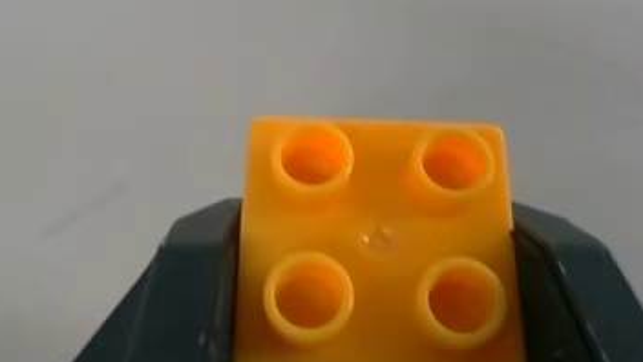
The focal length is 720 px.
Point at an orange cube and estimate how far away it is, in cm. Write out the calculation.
Pixel: (380, 264)
Edges: (239, 265), (515, 273)
Size in the image = sqrt((515 - 239)^2 + (273 - 265)^2) = 276 px
True size ≈ 3.2 cm
Depth = focal length * true size / size in the image = 720 * 3.2 / 276 = 8.3 cm
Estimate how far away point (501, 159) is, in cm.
9.0
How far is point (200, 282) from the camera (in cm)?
7.2
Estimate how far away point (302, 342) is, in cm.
7.8
